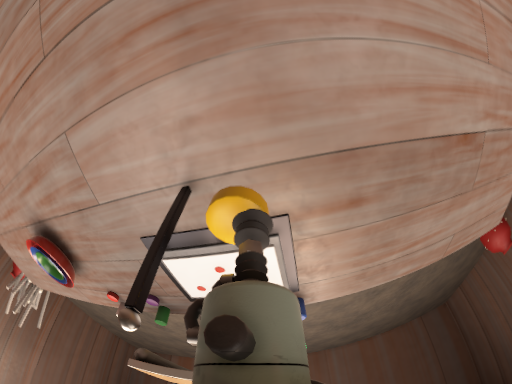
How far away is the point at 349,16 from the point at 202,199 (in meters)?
0.305

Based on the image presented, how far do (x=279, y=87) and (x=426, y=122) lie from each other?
22.7 cm

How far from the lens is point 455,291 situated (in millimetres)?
2595

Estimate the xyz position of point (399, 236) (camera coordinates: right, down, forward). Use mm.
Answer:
(287, 89, 331)

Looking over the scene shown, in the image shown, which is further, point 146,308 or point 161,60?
point 146,308

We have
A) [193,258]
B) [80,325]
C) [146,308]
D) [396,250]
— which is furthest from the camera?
[80,325]

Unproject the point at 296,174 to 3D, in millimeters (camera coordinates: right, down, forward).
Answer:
(53, -23, 260)

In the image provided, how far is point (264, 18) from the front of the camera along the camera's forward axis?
0.531ft

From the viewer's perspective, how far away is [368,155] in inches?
9.67

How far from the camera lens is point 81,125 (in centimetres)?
21.0

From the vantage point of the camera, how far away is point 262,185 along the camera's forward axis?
268 mm

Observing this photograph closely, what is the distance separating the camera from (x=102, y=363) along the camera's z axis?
2.412 metres

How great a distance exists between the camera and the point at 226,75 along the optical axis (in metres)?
0.196

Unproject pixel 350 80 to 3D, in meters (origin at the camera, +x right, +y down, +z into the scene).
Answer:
(0.111, -0.131, 0.196)

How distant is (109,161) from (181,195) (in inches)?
5.17

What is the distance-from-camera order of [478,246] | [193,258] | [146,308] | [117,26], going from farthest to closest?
1. [478,246]
2. [146,308]
3. [193,258]
4. [117,26]

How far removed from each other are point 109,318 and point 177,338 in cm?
137.4

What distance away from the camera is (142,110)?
21.1cm

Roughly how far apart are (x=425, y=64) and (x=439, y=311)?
5723 mm

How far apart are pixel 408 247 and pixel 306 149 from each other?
1.134ft

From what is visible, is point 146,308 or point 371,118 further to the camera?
point 146,308

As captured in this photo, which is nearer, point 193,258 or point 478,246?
point 193,258

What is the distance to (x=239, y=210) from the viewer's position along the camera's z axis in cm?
11.6
